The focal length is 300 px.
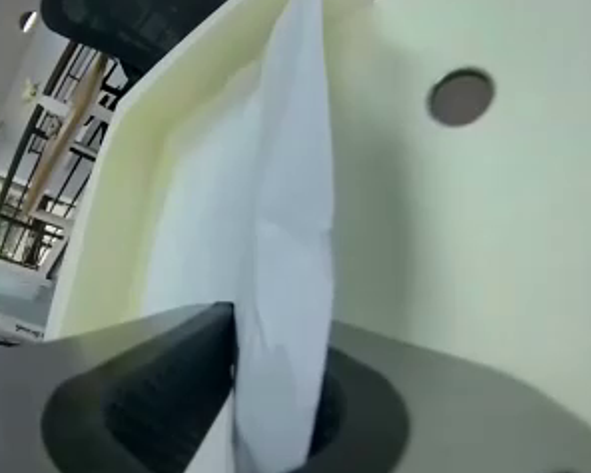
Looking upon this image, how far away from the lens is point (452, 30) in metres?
0.116

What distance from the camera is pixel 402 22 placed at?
0.132 meters

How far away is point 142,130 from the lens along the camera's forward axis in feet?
0.737

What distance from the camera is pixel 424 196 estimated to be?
4.66 inches

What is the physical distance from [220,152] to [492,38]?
0.560 ft

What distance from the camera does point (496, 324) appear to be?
10.4 cm

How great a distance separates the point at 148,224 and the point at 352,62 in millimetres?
194

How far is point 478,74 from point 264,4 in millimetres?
116

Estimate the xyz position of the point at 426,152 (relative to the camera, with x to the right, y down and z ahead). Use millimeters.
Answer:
(55, -32, 119)

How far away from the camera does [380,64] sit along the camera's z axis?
0.448 ft

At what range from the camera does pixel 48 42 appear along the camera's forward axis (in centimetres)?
425.4

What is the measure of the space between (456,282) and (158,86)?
0.724 ft

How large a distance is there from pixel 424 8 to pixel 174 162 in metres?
0.208

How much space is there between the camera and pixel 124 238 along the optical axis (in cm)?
21.7

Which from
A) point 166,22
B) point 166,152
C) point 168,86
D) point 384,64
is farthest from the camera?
point 166,22

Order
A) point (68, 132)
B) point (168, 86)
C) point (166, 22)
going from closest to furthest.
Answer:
point (168, 86) → point (166, 22) → point (68, 132)

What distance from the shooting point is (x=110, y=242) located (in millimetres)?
209

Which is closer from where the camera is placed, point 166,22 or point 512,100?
point 512,100

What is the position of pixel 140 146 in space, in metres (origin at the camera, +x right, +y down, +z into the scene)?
(-0.132, -0.073, 0.228)

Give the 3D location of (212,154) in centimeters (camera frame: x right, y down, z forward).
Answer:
(-5.8, -5.7, 20.3)

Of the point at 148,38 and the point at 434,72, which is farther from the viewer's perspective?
the point at 148,38

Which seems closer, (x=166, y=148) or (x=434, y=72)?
(x=434, y=72)

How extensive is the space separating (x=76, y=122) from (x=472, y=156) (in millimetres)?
1682
